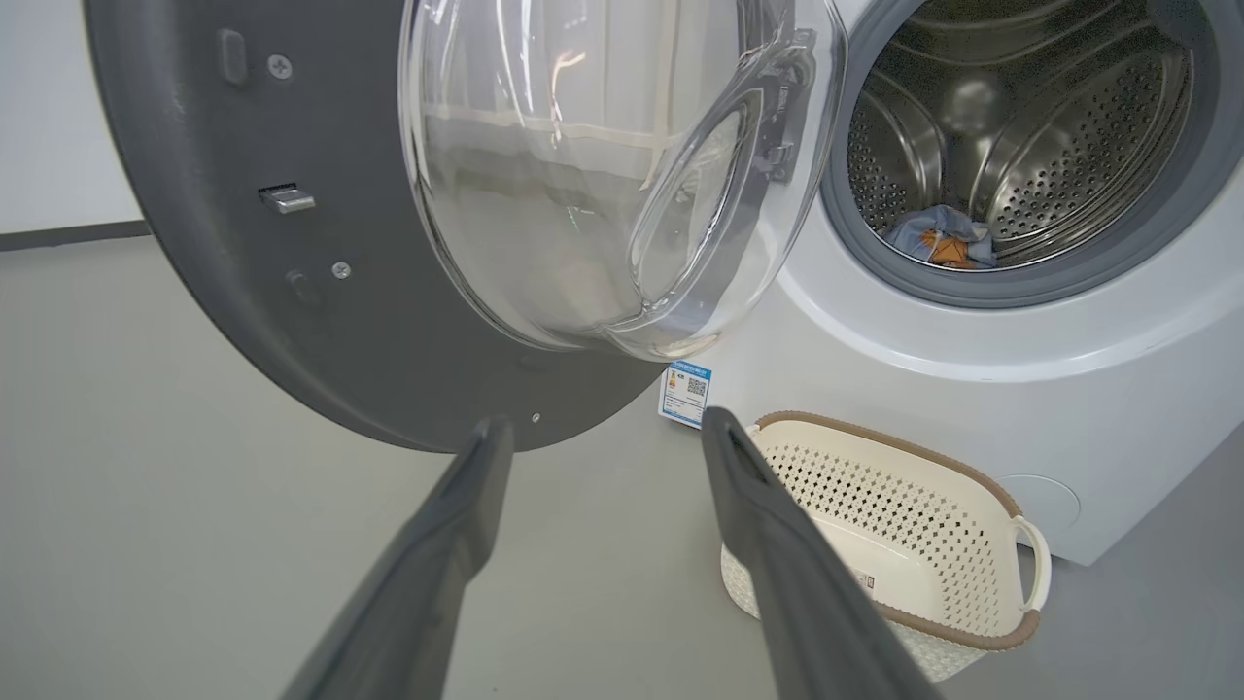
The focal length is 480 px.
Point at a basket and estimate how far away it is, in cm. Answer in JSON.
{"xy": [875, 448], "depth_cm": 54.4}
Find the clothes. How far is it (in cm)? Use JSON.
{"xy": [938, 243], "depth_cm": 58.2}
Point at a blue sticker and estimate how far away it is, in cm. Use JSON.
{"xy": [685, 392], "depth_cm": 67.7}
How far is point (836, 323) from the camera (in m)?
0.54
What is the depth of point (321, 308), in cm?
19.7
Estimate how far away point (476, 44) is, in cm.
18.8
